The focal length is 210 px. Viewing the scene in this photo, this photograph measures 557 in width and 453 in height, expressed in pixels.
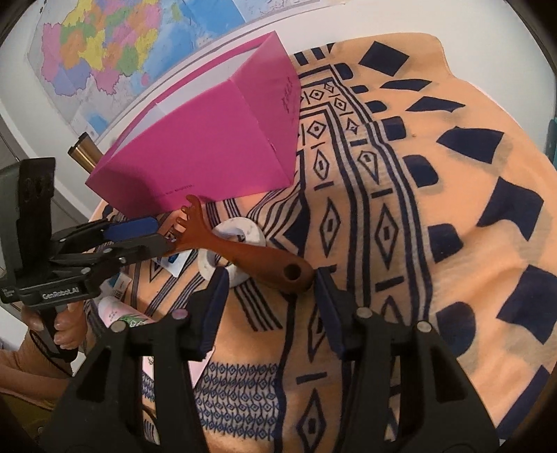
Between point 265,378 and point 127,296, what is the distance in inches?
7.48

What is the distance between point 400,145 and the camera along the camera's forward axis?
0.15 metres

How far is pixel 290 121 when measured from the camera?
211 mm

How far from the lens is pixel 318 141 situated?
207 millimetres

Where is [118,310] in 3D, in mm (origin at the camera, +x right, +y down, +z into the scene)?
(-141, 86, 150)

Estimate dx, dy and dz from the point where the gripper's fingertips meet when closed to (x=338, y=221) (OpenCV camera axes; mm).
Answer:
(46, -35, 13)

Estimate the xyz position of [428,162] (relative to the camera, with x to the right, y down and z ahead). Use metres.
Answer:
(0.125, -0.044, 0.132)

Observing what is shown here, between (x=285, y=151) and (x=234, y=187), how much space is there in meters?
0.06

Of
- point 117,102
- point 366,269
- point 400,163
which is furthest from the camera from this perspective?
point 117,102

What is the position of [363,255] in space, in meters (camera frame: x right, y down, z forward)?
(0.056, 0.022, 0.120)

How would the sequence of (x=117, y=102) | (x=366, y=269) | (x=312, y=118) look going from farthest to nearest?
1. (x=117, y=102)
2. (x=312, y=118)
3. (x=366, y=269)

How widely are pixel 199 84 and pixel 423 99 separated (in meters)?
0.36

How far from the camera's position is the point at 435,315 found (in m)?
0.08

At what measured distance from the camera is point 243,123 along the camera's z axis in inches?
5.38

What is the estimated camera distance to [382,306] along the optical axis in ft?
0.31

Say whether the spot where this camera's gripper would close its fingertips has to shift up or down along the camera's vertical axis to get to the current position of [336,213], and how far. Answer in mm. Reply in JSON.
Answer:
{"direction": "up", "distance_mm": 40}

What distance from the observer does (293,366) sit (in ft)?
0.31

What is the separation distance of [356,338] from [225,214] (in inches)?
6.40

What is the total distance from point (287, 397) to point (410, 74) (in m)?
0.40

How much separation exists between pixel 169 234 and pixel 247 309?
145mm

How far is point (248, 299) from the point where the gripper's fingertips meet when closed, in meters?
0.03

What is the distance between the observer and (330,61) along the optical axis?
0.869ft

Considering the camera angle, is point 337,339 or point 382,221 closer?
point 337,339

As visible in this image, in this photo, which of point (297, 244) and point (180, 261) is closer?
point (297, 244)

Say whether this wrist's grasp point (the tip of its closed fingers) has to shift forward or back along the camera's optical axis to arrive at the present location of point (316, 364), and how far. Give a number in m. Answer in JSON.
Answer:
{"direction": "back", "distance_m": 0.040}

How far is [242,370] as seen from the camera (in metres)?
0.11

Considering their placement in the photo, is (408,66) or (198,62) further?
(198,62)
